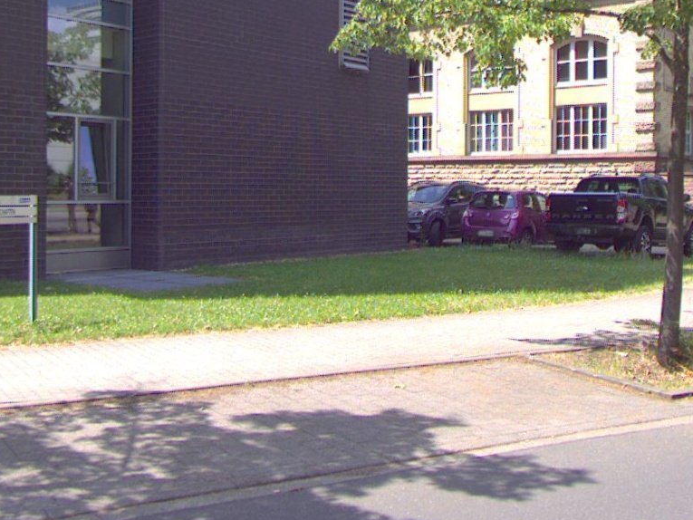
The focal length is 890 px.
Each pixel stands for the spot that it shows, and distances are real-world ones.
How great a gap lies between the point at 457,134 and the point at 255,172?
787 inches

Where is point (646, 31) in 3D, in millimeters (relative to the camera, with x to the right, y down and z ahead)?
(2630, -1953, 8037)

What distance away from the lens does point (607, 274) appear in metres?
13.8

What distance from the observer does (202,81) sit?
15.4 meters

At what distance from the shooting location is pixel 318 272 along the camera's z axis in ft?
44.1

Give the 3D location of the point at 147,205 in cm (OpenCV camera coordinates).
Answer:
(-337, -89, 1476)

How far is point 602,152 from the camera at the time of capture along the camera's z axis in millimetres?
32229

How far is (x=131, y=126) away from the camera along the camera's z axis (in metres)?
14.9

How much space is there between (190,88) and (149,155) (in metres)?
1.44

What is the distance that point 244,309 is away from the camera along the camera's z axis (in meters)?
9.72

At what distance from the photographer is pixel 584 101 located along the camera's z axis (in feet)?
107

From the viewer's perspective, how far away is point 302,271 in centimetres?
1332

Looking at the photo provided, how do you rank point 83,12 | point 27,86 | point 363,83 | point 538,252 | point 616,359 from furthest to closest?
point 363,83
point 538,252
point 83,12
point 27,86
point 616,359

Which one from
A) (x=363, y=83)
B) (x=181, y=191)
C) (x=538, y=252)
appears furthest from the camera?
(x=363, y=83)

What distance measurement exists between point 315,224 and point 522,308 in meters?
8.19

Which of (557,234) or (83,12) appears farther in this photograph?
(557,234)

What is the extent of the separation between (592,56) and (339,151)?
2160 centimetres

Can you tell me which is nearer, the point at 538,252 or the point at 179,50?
the point at 179,50

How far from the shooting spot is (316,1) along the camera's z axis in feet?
59.0

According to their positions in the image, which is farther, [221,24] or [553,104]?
[553,104]

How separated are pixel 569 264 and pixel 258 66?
6.59 metres

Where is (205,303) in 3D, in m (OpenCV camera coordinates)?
(-1.60, 0.46, 9.96)

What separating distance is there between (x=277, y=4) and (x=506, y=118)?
19159 mm
